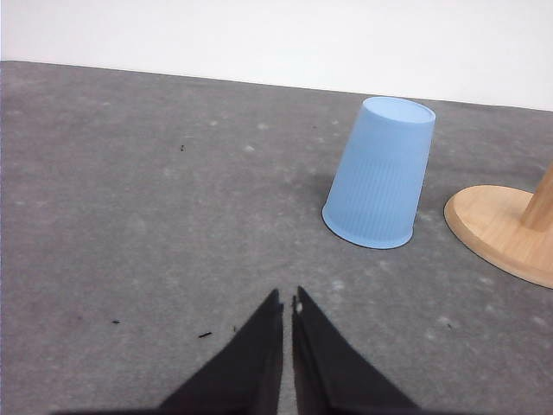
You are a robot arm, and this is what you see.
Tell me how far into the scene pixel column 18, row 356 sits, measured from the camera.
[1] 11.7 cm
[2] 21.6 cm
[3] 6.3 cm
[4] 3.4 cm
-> [2]
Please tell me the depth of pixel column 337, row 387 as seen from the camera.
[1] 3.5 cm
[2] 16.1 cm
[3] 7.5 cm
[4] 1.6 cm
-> [3]
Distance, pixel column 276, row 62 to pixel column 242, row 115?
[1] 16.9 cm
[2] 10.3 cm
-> [1]
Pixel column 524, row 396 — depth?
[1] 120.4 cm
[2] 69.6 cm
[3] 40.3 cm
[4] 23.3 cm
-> [4]
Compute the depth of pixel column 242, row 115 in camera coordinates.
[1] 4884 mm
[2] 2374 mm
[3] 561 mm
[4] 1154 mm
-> [3]
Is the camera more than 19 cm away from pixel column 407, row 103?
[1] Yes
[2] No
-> [1]
